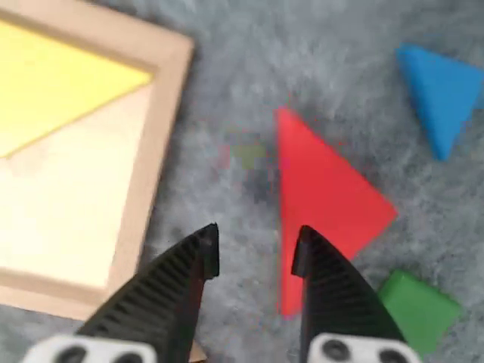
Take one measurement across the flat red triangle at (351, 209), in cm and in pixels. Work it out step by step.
Physical size ≈ 4.7 cm
Opposite edges: (281, 211), (395, 208)
Size in pixels = √((395 - 281)² + (211 - 208)²) = 114 px
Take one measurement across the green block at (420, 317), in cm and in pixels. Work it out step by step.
Physical size ≈ 3.6 cm
Opposite edges: (380, 288), (443, 333)
Size in pixels = √((443 - 380)² + (333 - 288)²) = 77 px
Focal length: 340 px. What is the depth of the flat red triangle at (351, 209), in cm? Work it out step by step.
Depth = focal length · physical size / size in pixels = 340 · 4.7 / 114 = 14.0 cm
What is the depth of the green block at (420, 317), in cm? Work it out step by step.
Depth = focal length · physical size / size in pixels = 340 · 3.6 / 77 = 15.9 cm
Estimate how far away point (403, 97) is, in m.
0.13
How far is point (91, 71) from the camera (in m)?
0.12
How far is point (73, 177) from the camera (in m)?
0.14
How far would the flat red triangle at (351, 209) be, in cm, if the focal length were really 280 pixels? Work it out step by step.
Depth = focal length · physical size / size in pixels = 280 · 4.7 / 114 = 11.5 cm
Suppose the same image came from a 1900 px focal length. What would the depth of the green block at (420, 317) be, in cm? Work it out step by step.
Depth = focal length · physical size / size in pixels = 1900 · 3.6 / 77 = 88.8 cm
